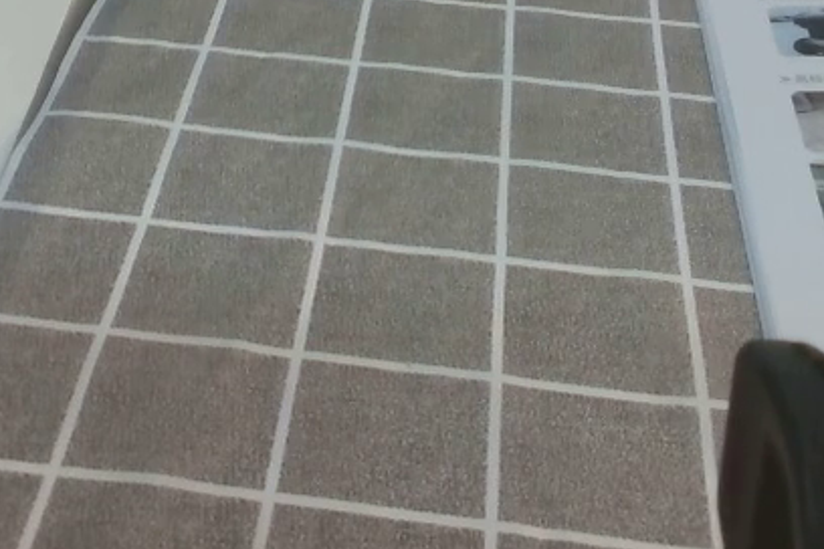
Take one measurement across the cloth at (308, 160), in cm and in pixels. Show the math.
Actual span ≈ 21.5 cm
Edges: (59, 74), (754, 316)
Apparent span = sqrt((754 - 59)^2 + (316 - 74)^2) = 736 px
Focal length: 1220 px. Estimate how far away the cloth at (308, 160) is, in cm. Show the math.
Depth = focal length * actual span / apparent span = 1220 * 21.5 / 736 = 35.6 cm
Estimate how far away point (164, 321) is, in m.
0.305
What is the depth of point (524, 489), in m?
0.270
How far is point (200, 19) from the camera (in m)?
0.406
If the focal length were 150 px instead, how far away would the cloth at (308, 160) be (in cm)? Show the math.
Depth = focal length * actual span / apparent span = 150 * 21.5 / 736 = 4.4 cm
